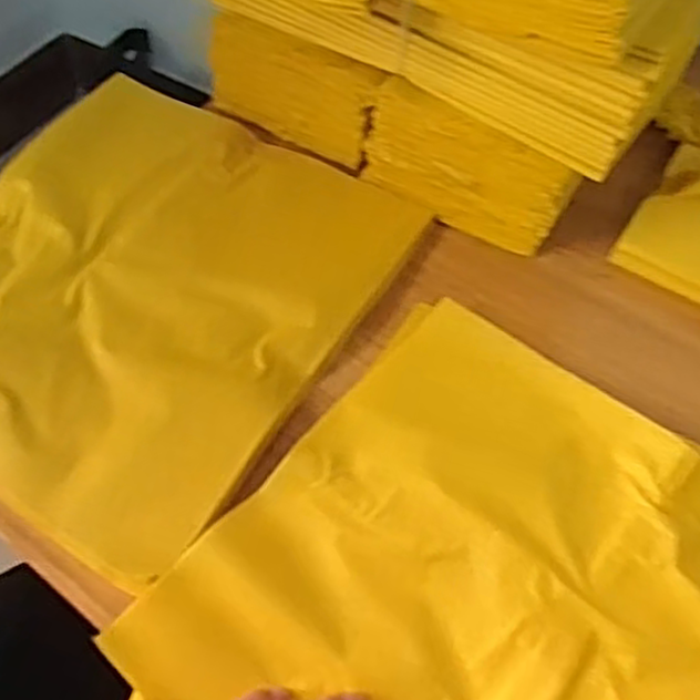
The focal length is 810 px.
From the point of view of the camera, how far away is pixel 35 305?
0.517 meters

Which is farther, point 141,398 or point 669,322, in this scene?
point 669,322

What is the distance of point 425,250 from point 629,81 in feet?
0.598

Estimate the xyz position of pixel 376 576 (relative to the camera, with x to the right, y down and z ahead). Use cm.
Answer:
(1.3, 11.7, 43.8)

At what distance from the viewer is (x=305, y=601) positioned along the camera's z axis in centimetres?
43.0

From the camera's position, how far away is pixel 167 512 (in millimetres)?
451

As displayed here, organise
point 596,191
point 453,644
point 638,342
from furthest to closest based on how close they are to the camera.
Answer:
point 596,191 > point 638,342 > point 453,644

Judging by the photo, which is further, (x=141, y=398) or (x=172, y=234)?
(x=172, y=234)

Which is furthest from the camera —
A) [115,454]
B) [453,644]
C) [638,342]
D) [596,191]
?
[596,191]

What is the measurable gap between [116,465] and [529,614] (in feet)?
0.773

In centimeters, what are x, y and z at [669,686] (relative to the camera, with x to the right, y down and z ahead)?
(15.1, 15.8, 41.0)

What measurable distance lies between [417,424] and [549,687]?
0.477 ft

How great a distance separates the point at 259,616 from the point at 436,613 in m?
0.090

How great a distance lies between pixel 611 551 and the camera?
0.441m

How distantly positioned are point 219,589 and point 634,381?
0.939 feet

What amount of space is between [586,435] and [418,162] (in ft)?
0.727

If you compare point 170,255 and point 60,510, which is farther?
point 170,255

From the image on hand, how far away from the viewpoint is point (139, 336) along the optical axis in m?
0.510

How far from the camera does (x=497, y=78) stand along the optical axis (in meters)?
0.497

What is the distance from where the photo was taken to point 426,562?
0.440m

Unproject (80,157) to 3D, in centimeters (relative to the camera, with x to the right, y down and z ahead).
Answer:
(-20.5, -14.6, 59.1)

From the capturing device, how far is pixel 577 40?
1.409 ft

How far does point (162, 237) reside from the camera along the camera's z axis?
55.1cm
